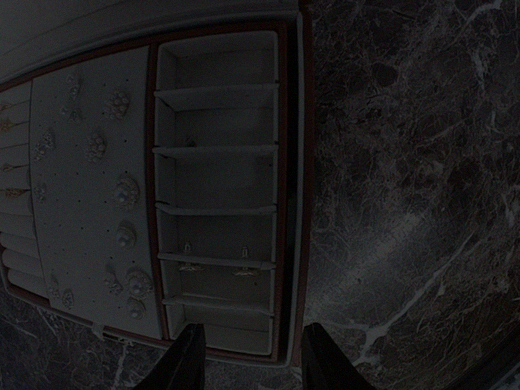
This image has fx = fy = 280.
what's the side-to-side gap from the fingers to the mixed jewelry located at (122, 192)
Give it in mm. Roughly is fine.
left 61
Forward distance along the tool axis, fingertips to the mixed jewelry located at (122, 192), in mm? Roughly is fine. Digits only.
47
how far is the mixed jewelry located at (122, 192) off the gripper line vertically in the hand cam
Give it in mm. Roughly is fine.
up 36
